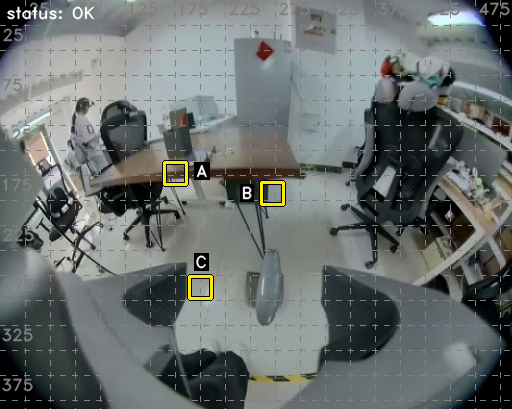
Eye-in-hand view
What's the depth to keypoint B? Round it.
roughly 147 cm
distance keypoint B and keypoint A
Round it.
roughly 122 cm
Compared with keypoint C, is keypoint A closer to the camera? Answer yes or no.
yes
